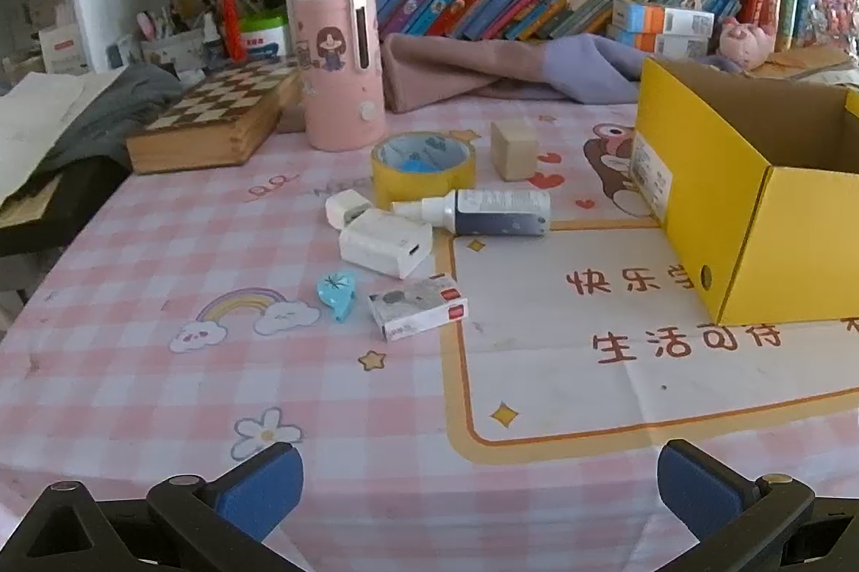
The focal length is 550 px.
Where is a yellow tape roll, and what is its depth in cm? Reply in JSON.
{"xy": [423, 165], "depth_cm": 44.7}
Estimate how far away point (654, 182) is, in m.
0.435
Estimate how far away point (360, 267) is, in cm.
38.3
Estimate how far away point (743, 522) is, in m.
0.077
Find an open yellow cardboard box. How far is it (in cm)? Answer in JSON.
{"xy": [840, 241], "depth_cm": 29.9}
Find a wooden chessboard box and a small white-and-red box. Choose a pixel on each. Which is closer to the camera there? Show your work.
Wooden chessboard box: at (216, 120), depth ≈ 49.5 cm
Small white-and-red box: at (418, 308), depth ≈ 32.7 cm
Comparison: 32.7 < 49.5
Closer to the camera: small white-and-red box
